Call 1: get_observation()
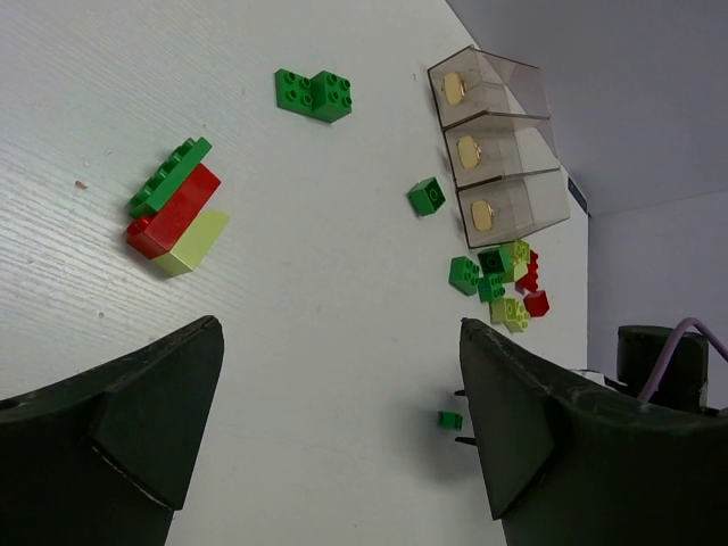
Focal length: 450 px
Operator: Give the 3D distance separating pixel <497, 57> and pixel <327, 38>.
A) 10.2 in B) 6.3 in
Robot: A)
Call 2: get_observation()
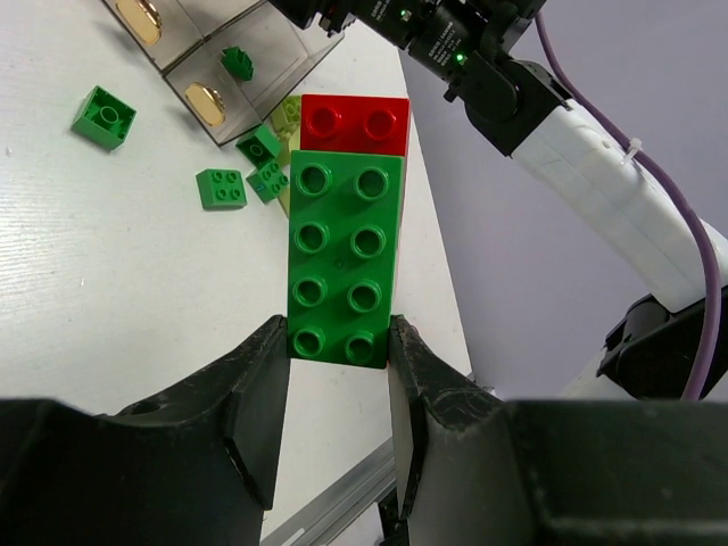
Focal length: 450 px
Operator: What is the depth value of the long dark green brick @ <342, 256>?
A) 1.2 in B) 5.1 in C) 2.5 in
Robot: B)
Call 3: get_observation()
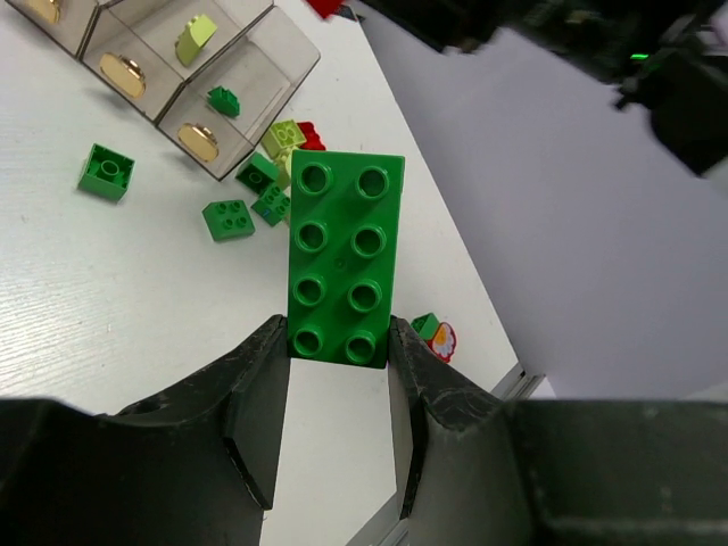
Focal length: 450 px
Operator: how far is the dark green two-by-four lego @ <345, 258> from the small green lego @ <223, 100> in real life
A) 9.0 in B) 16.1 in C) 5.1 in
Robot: B)
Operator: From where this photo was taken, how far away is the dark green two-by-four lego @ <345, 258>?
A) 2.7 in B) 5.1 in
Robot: B)
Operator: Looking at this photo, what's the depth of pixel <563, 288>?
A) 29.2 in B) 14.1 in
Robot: A)
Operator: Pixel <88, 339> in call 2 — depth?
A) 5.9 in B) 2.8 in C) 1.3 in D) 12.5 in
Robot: D)
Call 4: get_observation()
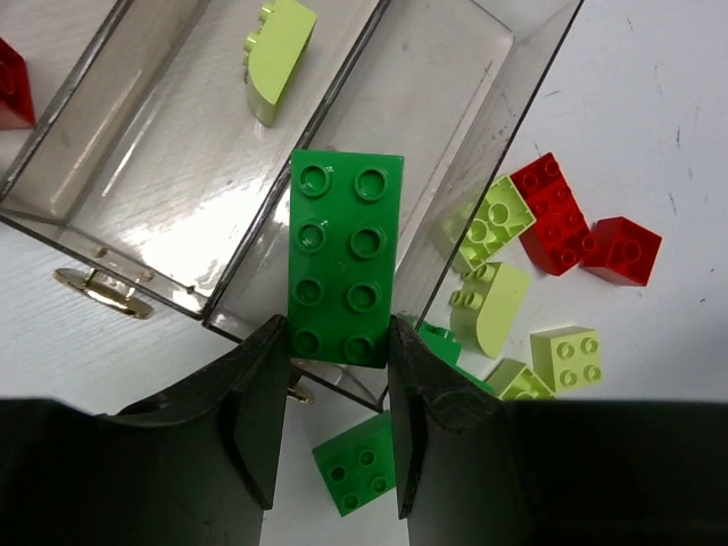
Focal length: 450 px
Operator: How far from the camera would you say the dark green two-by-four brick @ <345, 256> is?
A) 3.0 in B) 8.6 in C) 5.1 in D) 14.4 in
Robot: C)
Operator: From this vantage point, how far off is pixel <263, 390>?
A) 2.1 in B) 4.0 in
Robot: B)
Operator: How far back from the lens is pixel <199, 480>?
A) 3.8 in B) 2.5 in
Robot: B)
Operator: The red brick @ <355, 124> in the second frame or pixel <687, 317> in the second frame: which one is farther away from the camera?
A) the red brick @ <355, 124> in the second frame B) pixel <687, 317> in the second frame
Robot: B)
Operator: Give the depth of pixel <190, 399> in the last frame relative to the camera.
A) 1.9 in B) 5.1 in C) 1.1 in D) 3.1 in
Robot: D)
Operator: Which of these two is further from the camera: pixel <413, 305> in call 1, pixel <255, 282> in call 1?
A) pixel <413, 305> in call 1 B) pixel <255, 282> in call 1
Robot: A)
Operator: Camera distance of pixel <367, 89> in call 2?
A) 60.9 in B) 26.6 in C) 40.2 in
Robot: B)
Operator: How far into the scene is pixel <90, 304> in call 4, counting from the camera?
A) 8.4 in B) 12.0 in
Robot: A)
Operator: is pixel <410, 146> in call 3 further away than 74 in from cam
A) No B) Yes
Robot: A)
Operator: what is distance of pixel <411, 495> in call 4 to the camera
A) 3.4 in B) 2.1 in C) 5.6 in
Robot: A)
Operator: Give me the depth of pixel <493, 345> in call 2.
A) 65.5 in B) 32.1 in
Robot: B)
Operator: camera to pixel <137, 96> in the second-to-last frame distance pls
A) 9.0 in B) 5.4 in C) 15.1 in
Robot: C)
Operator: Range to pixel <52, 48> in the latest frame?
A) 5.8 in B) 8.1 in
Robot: B)
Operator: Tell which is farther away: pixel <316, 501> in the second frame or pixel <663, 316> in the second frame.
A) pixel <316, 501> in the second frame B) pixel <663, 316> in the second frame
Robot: A)
